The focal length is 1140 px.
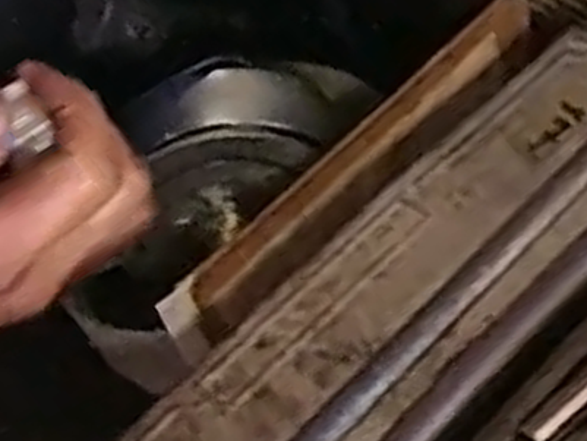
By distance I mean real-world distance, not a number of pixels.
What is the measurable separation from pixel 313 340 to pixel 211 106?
133 millimetres

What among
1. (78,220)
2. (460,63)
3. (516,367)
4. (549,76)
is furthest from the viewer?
(460,63)

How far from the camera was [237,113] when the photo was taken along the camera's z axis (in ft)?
1.579

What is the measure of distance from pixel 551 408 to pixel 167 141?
18.8 centimetres

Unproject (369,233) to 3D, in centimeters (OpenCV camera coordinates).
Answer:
(2.8, 0.5, 41.1)

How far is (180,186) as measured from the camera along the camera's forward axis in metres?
0.485

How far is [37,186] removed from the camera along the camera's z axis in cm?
32.8

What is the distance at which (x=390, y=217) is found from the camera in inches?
16.33

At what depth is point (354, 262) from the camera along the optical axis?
404mm

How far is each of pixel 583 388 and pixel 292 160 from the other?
0.159m

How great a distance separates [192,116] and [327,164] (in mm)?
62

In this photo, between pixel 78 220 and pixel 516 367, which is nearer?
pixel 78 220

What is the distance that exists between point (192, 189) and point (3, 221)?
16.8 cm

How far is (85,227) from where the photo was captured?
0.349m

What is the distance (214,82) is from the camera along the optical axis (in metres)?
0.483

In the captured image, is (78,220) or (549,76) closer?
(78,220)

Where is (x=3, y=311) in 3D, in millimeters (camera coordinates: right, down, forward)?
(-89, 28, 351)

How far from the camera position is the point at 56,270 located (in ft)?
1.153

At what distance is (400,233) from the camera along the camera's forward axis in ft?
1.350

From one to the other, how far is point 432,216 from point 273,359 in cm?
8.2

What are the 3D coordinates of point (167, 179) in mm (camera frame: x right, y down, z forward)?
(-53, -17, 479)

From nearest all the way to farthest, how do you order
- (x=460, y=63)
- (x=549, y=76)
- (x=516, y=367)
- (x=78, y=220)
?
(x=78, y=220) < (x=516, y=367) < (x=549, y=76) < (x=460, y=63)
